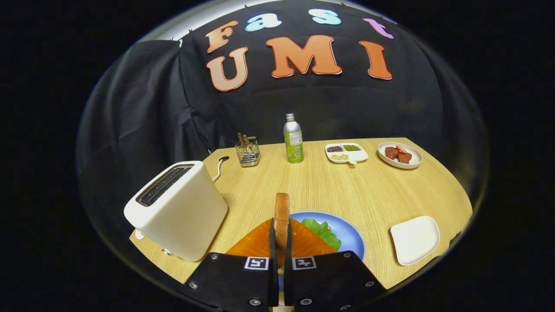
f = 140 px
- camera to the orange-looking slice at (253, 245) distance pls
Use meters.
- Roughly 0.089 meters
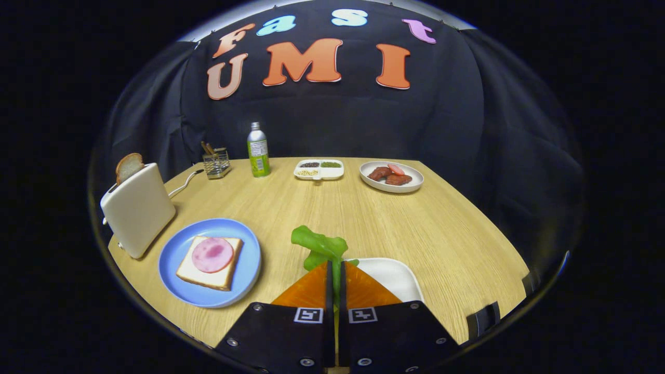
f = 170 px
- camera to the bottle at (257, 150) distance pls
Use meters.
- Roughly 0.479 meters
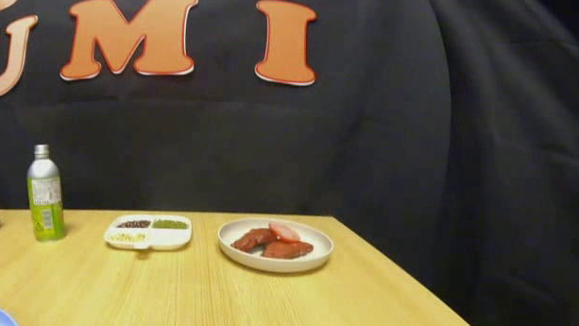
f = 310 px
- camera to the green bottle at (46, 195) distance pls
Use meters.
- Roughly 0.420 meters
